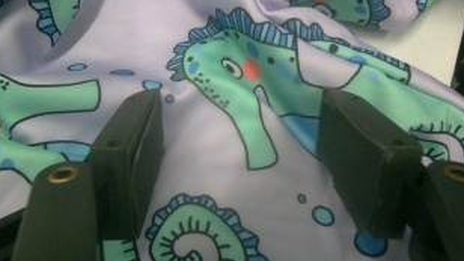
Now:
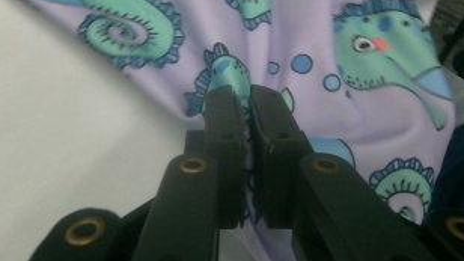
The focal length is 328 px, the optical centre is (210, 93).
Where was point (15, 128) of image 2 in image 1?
out of view
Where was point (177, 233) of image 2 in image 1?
on the gripper
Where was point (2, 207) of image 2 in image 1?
out of view
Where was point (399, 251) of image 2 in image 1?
on the gripper
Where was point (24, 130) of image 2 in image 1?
out of view
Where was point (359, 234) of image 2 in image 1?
on the gripper
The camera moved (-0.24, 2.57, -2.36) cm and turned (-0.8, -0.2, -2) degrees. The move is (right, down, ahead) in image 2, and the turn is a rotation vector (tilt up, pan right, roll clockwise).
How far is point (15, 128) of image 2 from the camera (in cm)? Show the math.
Match in image 1: out of view, so can't triangulate
Depth ~ 11.5 cm
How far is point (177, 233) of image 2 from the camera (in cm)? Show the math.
Match in image 1: it moves with the camera, so can't triangulate
Depth ~ 5.3 cm
